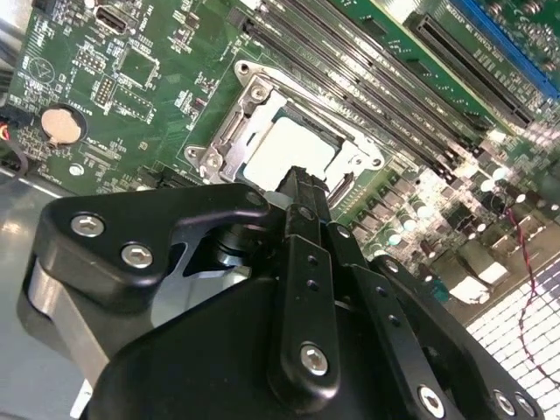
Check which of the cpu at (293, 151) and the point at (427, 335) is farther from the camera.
the cpu at (293, 151)
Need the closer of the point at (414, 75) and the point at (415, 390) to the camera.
the point at (415, 390)
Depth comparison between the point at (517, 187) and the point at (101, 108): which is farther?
the point at (517, 187)
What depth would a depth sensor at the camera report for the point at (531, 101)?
around 19 cm
